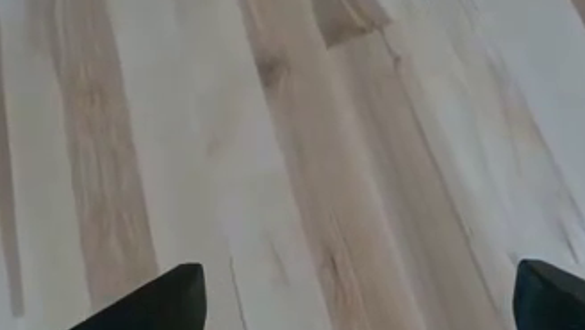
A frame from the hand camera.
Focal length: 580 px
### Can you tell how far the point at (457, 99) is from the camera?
0.31 m

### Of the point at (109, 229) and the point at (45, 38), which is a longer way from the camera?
the point at (45, 38)

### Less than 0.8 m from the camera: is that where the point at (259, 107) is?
yep

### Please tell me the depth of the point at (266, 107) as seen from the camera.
0.34 m

